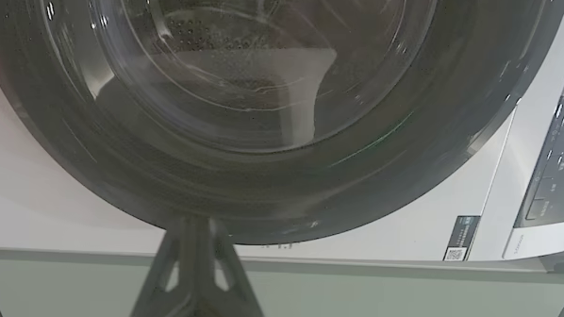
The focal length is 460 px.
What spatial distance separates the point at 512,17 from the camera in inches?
16.04

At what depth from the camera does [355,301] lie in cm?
63.2

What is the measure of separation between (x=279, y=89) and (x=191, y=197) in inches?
5.76

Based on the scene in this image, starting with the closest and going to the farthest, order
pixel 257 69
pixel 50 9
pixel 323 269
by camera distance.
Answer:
1. pixel 50 9
2. pixel 257 69
3. pixel 323 269

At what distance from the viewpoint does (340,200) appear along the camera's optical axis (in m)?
0.49

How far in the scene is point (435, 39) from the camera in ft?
1.43

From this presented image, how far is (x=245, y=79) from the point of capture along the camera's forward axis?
0.50 m

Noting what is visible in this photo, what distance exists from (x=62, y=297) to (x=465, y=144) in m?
0.56

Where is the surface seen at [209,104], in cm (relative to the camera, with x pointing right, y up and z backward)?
(-7.9, 5.9, -50.8)

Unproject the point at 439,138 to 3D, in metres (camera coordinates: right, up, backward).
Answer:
(0.143, 0.018, -0.456)

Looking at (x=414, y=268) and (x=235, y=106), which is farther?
(x=414, y=268)

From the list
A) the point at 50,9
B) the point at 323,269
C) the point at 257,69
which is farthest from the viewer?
the point at 323,269

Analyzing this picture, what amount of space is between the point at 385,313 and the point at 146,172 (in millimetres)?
387

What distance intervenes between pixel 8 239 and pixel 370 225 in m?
0.47

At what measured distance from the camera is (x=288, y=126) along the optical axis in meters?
0.49

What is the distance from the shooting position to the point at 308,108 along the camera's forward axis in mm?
485

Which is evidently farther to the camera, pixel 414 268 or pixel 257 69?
pixel 414 268

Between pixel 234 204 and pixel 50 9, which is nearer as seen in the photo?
pixel 50 9

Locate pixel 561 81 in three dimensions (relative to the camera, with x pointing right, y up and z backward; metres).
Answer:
(0.263, 0.071, -0.485)

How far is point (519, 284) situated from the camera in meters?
0.62

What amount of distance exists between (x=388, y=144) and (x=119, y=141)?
26.6 centimetres

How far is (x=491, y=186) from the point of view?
21.05 inches

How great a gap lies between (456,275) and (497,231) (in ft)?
0.27
